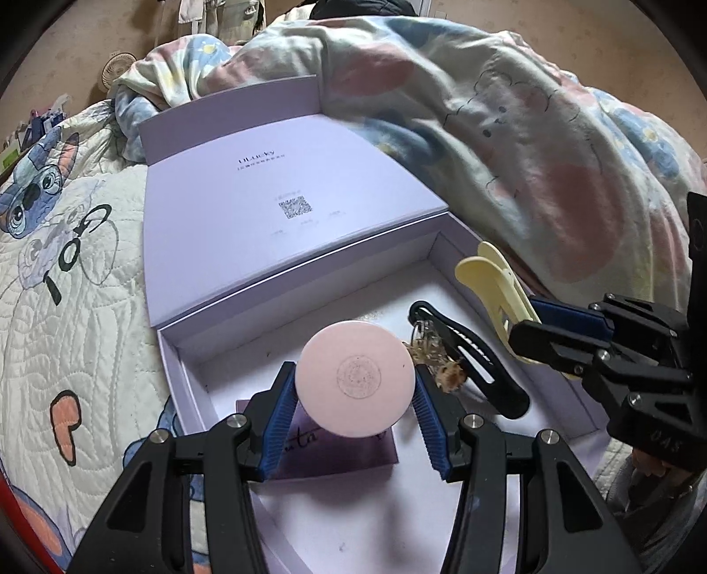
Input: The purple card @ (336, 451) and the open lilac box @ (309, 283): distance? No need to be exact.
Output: 10 centimeters
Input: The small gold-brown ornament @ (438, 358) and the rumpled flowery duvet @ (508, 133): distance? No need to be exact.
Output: 23 centimeters
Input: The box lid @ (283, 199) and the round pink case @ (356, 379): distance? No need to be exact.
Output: 14 centimeters
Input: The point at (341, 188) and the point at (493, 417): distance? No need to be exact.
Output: 20 centimeters
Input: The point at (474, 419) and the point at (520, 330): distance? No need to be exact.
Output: 6 centimeters
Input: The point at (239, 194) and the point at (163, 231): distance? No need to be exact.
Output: 6 centimeters
